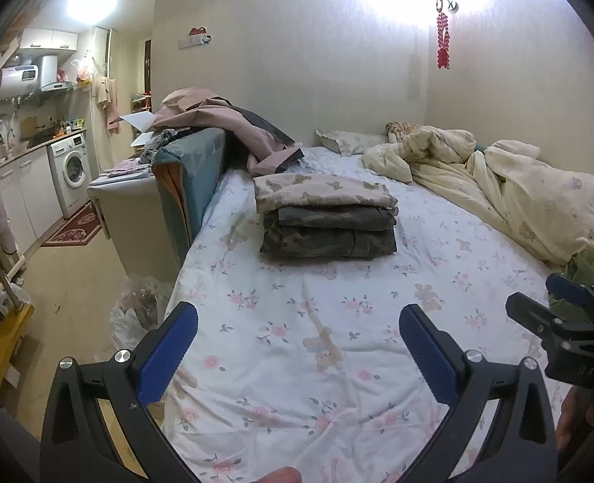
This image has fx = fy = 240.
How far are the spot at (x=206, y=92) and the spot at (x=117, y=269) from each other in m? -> 1.138
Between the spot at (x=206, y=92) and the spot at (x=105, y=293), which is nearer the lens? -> spot at (x=105, y=293)
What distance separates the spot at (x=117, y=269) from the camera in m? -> 1.076
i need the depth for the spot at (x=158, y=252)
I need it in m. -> 0.700
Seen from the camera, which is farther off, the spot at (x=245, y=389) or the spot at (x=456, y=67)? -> spot at (x=456, y=67)
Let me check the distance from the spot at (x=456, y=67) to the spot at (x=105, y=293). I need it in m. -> 2.517
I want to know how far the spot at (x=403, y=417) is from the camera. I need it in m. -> 0.209
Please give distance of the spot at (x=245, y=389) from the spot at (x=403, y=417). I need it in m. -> 0.195
